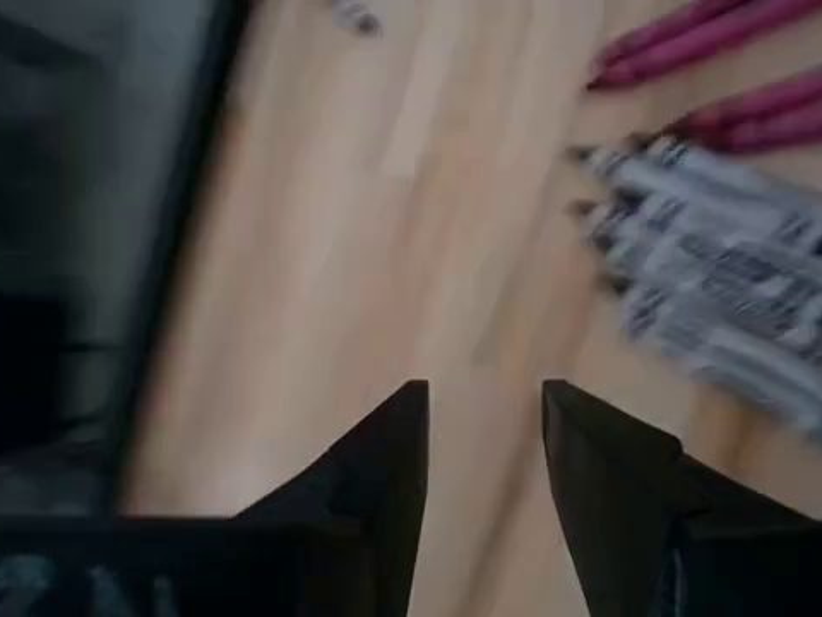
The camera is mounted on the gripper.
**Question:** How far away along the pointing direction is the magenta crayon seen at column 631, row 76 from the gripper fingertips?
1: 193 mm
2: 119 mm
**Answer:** 2

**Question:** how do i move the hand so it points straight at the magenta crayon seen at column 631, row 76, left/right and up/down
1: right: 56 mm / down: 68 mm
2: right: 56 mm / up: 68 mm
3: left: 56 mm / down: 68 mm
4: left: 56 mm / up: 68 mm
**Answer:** 2

